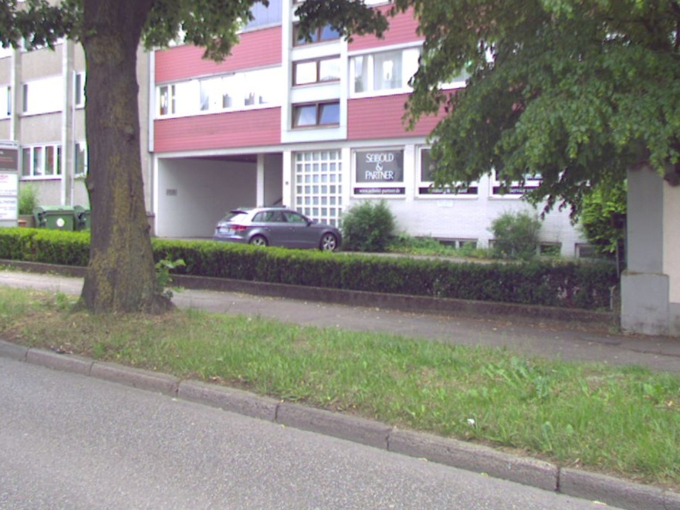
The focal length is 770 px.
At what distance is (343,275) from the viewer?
12020mm

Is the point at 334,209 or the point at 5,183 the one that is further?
the point at 334,209

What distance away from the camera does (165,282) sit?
939cm

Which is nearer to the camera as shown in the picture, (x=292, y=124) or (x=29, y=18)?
(x=29, y=18)

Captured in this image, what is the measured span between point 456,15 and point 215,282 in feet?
20.4

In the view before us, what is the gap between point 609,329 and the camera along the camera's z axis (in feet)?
30.6

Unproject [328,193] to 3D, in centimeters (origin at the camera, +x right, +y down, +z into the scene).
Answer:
(-42, -219, 2778)

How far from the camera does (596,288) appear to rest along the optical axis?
32.0ft

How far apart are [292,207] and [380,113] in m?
5.20

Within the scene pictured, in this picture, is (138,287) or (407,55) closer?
(138,287)

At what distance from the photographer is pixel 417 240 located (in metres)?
25.3

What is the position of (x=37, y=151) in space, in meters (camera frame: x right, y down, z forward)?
(-16.10, -5.33, 39.88)

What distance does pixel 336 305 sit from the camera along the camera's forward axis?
11.7 metres

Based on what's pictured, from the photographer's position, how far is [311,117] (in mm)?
29371

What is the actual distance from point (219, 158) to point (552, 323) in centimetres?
2347

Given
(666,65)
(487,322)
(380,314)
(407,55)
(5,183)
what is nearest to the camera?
(666,65)

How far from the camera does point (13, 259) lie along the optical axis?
59.7 feet

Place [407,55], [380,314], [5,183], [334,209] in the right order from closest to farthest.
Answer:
[380,314]
[5,183]
[407,55]
[334,209]

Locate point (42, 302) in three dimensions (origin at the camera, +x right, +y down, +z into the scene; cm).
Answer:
(-437, 68, 1117)

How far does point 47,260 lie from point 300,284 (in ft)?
24.6

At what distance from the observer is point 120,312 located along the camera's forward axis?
8.64 meters

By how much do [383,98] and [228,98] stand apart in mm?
8098

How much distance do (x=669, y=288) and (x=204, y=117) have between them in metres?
24.7
